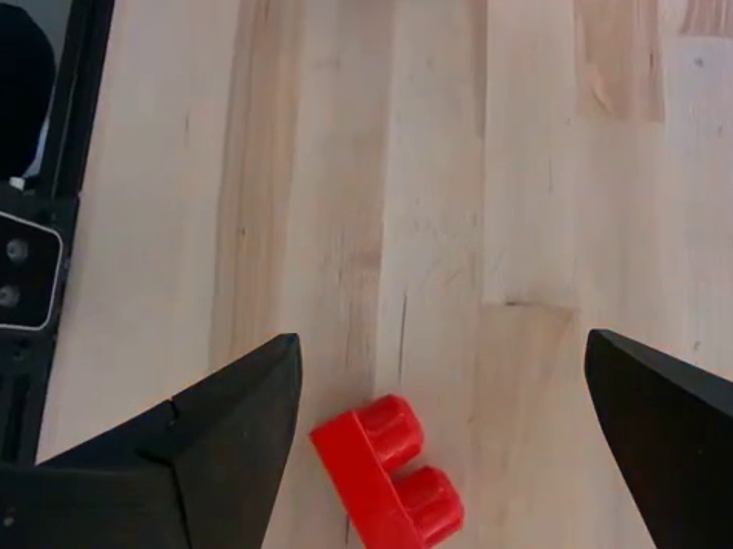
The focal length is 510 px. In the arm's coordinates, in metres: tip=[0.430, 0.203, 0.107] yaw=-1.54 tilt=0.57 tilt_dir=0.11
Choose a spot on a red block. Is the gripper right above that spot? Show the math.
Red block: at (405, 509)
Spot straight below the gripper: (444, 371)
Gap right in the picture ≈ -0.015 m
Gap up in the picture ≈ -0.050 m
Picture right, in the arm's axes = (cos(yaw), sin(yaw)) = (cos(-1.54), sin(-1.54)) = (0.031, -1.000)
Picture up, in the arm's axes = (-sin(yaw), cos(yaw)) = (1.000, 0.031)
Move = gap right × picture right + gap up × picture up = -0.015 × (0.031, -1.000) + (-0.050) × (1.000, 0.031) = (-0.050, 0.013) m
Goal = tip + move = (0.430, 0.203) + (-0.050, 0.013) = (0.380, 0.216) m
Distance to move = √((-0.050)² + 0.013²) = 0.052 m
Lined up (within 0.02 m)? 0.052 ≥ 0.02, so no
